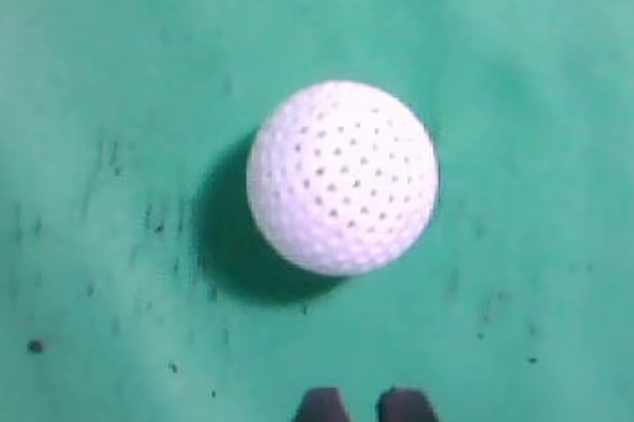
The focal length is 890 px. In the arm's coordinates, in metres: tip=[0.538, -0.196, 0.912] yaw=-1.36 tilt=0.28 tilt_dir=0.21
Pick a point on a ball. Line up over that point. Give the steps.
Ball: pixel (343, 178)
Going straight down, the gripper lands at: (350, 276)
Offset right in the picture ≈ -0.001 m
Offset up in the picture ≈ 0.021 m
Picture right, in the arm's axes = (cos(yaw), sin(yaw)) = (cos(-1.36), sin(-1.36)) = (0.209, -0.978)
Picture up, in the arm's axes = (-sin(yaw), cos(yaw)) = (0.978, 0.209)
Move = offset right × picture right + offset up × picture up = -0.001 × (0.209, -0.978) + 0.021 × (0.978, 0.209) = (0.020, 0.005) m
Target = tip + move = (0.538, -0.196) + (0.020, 0.005) = (0.558, -0.191) m
Distance to move = √(0.020² + 0.005²) = 0.021 m
Lined up to begin with (within 0.02 m)? 0.021 ≥ 0.02, so no
